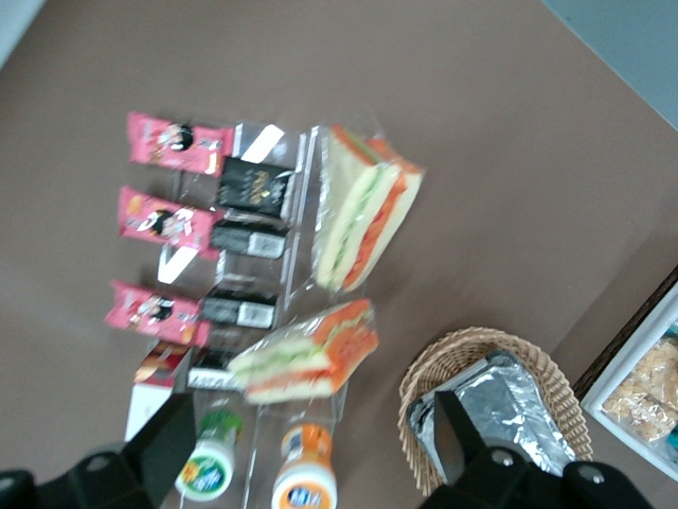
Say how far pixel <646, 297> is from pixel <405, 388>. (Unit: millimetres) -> Straight line: 372 mm.
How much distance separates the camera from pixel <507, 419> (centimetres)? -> Pixel <507, 419> sits about 48 cm away.
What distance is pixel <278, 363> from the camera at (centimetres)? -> Somewhere near 34 cm.
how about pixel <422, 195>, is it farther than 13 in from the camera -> yes
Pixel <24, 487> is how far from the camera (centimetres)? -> 9 cm, roughly.
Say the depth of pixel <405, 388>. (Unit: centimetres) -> I'd estimate 55 cm.
